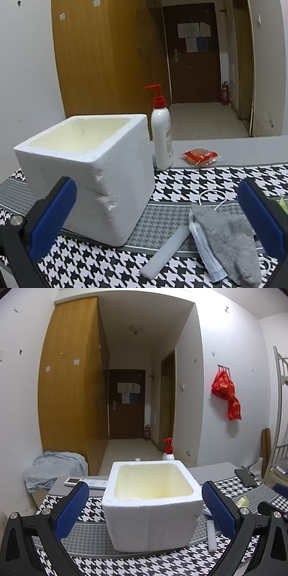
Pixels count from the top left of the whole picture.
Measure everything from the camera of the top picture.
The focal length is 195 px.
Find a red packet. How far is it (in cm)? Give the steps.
Pixel: (200, 156)
Edges: (183, 160), (218, 155)
Span in pixels = √((218 - 183)² + (160 - 155)²) = 35 px
Actual span ≈ 8.9 cm
Depth = focal length × actual span / span in pixels = 195 × 8.9 / 35 = 49.6 cm
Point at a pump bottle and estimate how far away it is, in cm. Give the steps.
Pixel: (161, 135)
Edges: (155, 84), (166, 169)
Span in pixels = √((166 - 155)² + (169 - 84)²) = 86 px
Actual span ≈ 20.1 cm
Depth = focal length × actual span / span in pixels = 195 × 20.1 / 86 = 45.6 cm
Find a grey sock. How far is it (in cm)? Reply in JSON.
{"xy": [232, 240], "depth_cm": 21.5}
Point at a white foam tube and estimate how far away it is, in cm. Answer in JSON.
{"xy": [167, 252], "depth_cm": 23.1}
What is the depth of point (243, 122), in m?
2.700
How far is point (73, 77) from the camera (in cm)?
156.0
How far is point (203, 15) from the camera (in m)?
3.327
